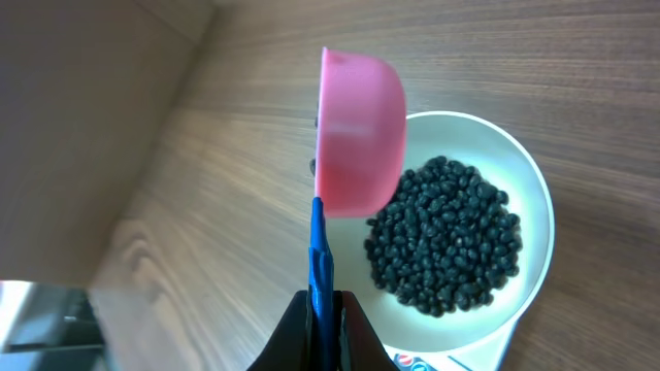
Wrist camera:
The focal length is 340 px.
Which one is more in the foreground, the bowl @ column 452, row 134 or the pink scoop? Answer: the pink scoop
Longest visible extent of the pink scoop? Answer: 6.2 cm
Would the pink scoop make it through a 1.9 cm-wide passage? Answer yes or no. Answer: no
